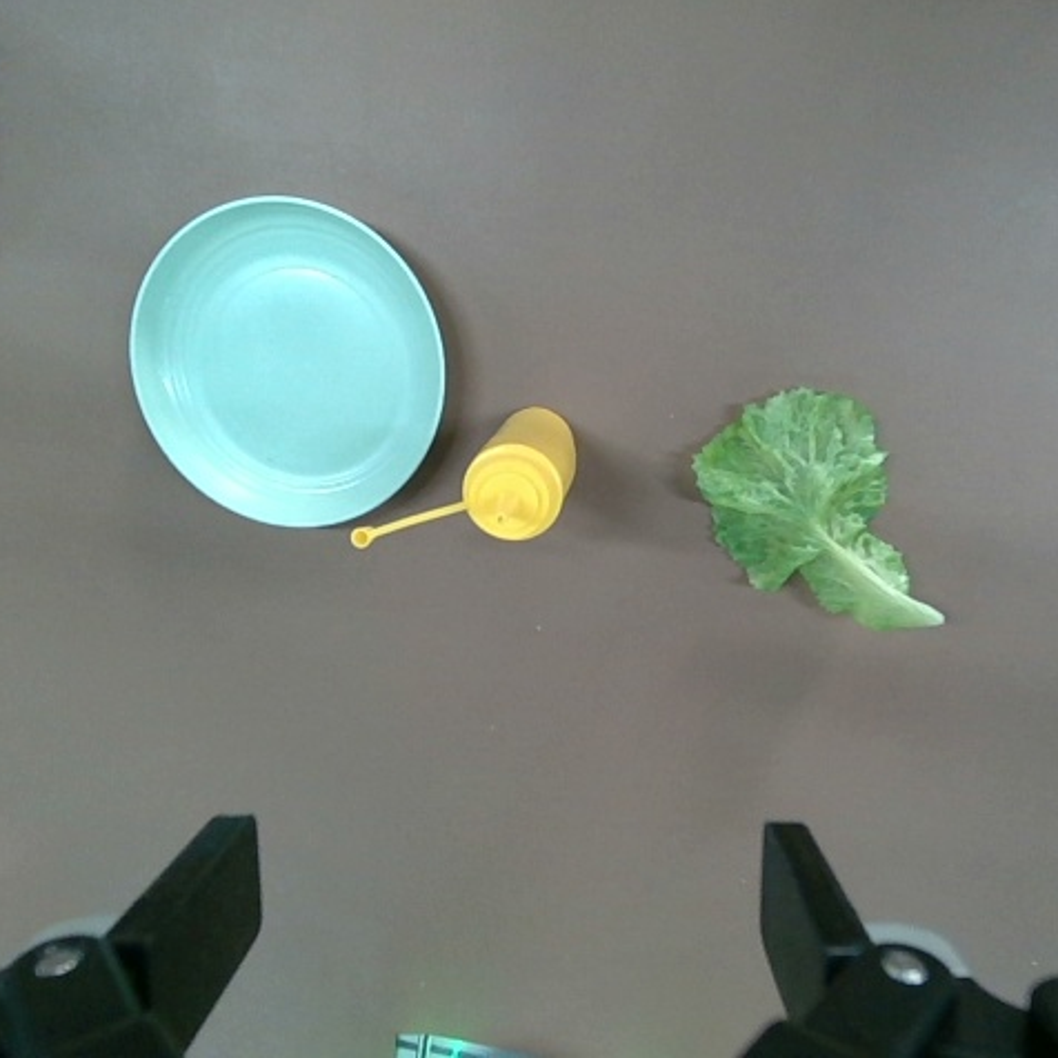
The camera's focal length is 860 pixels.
> Which way, right or left in the camera view, would the yellow squeeze bottle at pixel x=518, y=474 need to slide to close the horizontal gap with the green lettuce leaf? Format: JSON
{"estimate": "right"}
> Which has fewer pixel columns between it and the image's right edge: the green lettuce leaf or the yellow squeeze bottle at pixel x=518, y=474? Format: JSON
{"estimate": "the green lettuce leaf"}
